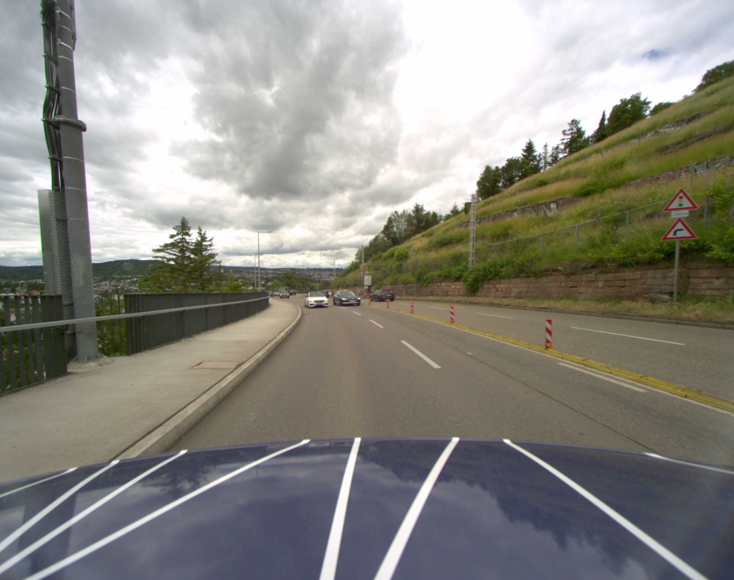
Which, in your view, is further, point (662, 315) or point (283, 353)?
point (662, 315)

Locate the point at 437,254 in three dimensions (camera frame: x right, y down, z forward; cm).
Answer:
(828, -418, 3455)

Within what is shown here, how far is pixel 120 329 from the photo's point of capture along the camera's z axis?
5742 millimetres

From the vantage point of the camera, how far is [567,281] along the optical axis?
48.7ft

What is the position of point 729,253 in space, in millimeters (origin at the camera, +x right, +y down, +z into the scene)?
(11149, -1119, 9289)

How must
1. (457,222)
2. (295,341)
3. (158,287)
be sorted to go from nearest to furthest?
(295,341), (158,287), (457,222)

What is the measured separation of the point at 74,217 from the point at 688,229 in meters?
18.5

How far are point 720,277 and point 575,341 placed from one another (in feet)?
19.8

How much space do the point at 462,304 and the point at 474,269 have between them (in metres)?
3.00

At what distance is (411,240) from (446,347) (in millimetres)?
53434

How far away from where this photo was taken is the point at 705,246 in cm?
1007

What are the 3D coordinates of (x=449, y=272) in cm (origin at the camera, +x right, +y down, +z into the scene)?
(763, -161, 2724)

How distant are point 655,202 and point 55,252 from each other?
24.6m

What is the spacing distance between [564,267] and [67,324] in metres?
18.7

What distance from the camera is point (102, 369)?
5213mm

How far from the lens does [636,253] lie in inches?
466

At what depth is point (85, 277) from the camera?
5033 mm

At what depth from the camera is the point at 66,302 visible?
4.97 metres

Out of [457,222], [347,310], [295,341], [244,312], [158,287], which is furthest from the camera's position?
[457,222]

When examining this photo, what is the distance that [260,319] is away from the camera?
14.9 meters

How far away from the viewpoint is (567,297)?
581 inches

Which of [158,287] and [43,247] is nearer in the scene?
[43,247]

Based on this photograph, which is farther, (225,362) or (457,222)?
(457,222)
